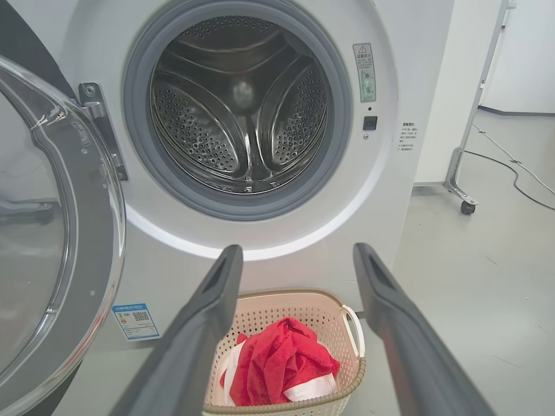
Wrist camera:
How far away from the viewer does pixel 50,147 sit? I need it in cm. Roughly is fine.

25 cm

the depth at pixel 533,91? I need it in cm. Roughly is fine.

251 cm

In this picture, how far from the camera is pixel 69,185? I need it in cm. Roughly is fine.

26 cm

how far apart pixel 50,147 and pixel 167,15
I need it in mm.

205 mm

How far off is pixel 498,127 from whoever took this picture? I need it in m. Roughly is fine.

2.17 m

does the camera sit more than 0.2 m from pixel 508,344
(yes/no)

Yes

